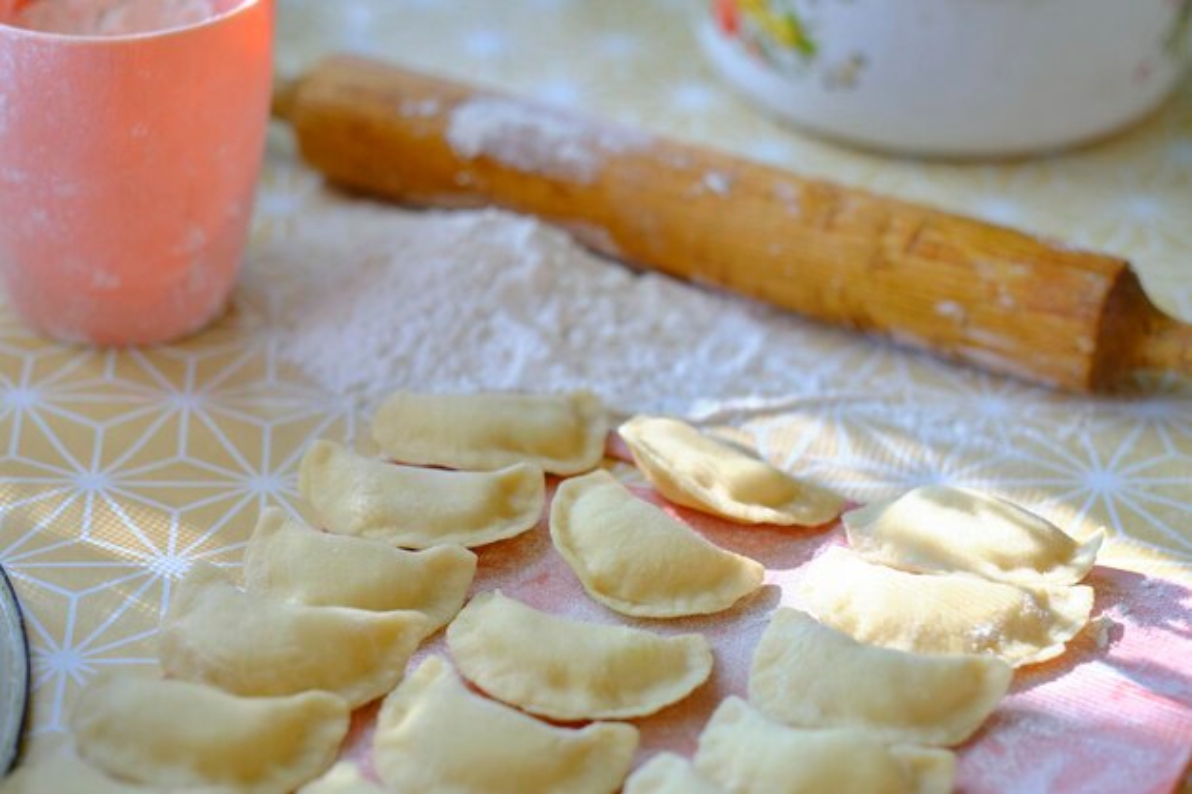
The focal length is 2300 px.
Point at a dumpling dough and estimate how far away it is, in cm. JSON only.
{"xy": [941, 612], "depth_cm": 60.5}
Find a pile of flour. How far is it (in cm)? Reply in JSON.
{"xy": [509, 317], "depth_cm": 73.2}
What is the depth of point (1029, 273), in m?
0.710
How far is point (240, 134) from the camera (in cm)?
70.1
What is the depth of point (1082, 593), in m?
0.620
